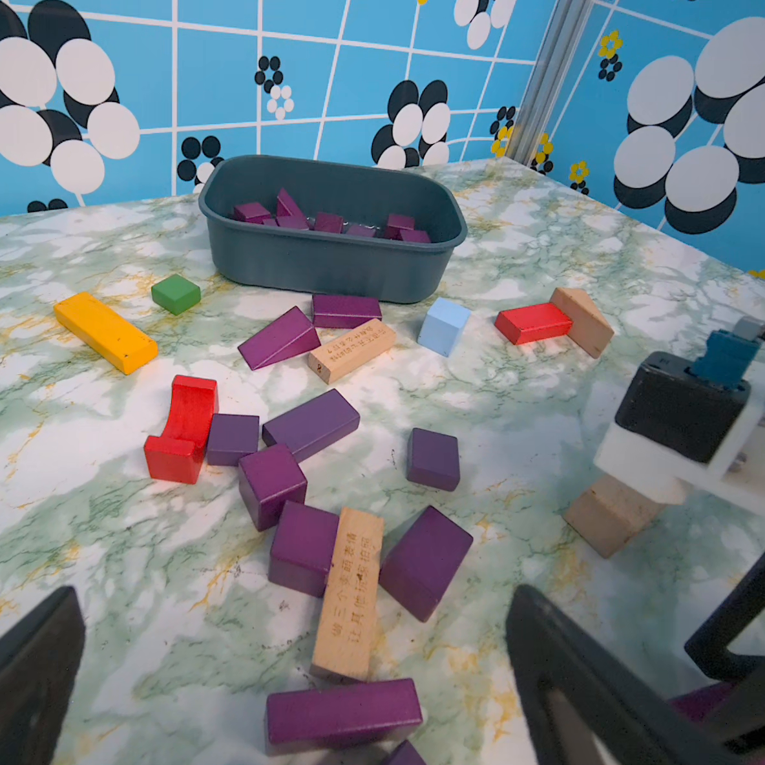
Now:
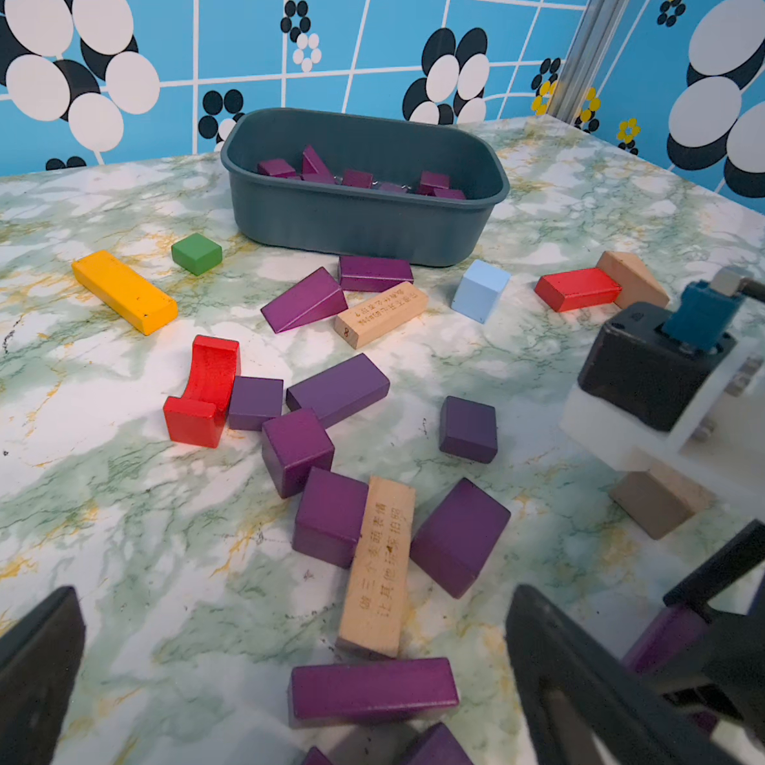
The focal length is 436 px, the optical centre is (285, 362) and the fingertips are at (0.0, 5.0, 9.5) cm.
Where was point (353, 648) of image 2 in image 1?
[325, 674]
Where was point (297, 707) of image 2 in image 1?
[273, 732]
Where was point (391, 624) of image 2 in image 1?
[361, 649]
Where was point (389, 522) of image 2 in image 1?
[359, 551]
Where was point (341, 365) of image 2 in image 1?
[314, 400]
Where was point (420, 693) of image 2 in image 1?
[388, 713]
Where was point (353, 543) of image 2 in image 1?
[325, 572]
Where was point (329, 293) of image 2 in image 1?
[303, 330]
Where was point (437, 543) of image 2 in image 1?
[404, 569]
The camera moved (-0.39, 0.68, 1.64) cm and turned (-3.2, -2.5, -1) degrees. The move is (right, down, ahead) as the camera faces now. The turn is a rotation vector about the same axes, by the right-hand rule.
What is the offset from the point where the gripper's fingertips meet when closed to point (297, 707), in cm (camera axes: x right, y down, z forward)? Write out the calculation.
Match in image 1: (273, 732)
Lens distortion: small, but non-square pixels can throw off triangulation
Depth ≈ 15.4 cm
Right of the camera ≈ 0.4 cm
Down from the camera ≈ 11.5 cm
Offset = (right, down, depth) - fingertips = (0.4, 11.5, 15.4) - (0.0, 5.0, 9.5) = (0.4, 6.5, 5.9) cm
If I closed now, would that point be between the fingertips? no
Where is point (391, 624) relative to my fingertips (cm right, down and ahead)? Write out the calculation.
Match in image 1: (361, 649)
Lens distortion: small
With the camera's turn undone = (361, 649) rotated by (3.2, 2.5, 1) degrees = (373, 619)
Shift in x = 373 - 391 = -18 px
Pixels from centre = 373 - 285 = 88 px
Depth = (focal length · move right - pixels from centre · move ahead) / shift = (436 · (-0.39) - 88 · 1.64) / (-18) = (-170.04 - 144.32) / (-18) = -314.36 / (-18) = 17.5 cm
Right of the camera ≈ 4.2 cm
Down from the camera ≈ 10.0 cm
Offset = (right, down, depth) - fingertips = (4.2, 10.0, 17.5) - (0.0, 5.0, 9.5) = (4.2, 5.0, 8.0) cm
If I closed now, would that point be between the fingertips? no
